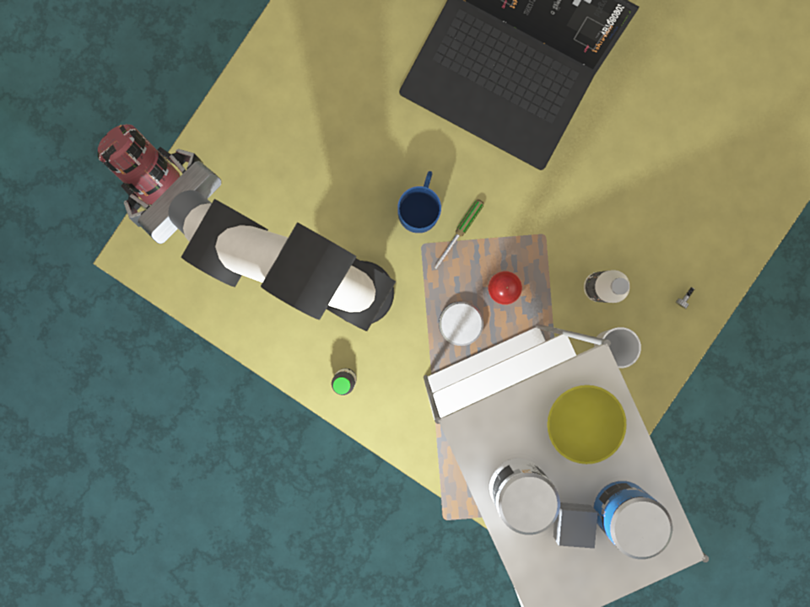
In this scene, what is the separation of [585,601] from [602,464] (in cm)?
18.0

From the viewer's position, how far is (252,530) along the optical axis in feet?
8.966

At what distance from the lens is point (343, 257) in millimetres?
1320

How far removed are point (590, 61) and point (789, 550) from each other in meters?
1.631

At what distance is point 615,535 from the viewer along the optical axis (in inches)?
45.18

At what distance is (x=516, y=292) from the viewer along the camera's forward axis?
1.844m

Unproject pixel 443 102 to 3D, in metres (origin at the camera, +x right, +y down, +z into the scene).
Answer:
(0.074, -0.390, 1.881)

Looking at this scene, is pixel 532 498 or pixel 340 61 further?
pixel 340 61

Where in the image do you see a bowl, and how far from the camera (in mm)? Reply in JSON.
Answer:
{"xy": [586, 424], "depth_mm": 1252}

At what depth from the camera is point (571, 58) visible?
1.874 metres

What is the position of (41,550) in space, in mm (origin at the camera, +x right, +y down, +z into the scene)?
(-1021, 694, 2731)

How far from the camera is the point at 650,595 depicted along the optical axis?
2.740m

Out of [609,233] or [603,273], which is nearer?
[603,273]

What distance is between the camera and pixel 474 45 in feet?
6.164

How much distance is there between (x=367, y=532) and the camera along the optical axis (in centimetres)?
273.4

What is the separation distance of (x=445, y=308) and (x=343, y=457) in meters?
0.997

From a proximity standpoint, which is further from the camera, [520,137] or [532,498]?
[520,137]

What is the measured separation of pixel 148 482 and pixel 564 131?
1576 millimetres
